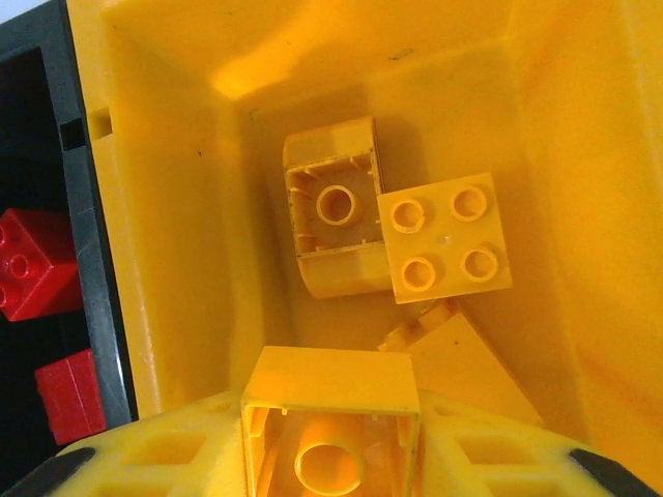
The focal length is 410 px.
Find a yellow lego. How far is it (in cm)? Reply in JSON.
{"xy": [440, 227], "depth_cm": 11.0}
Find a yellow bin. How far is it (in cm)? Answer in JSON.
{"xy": [537, 93], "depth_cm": 12.3}
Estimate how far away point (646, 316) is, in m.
0.087
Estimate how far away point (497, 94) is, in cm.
14.2
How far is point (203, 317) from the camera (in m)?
0.109
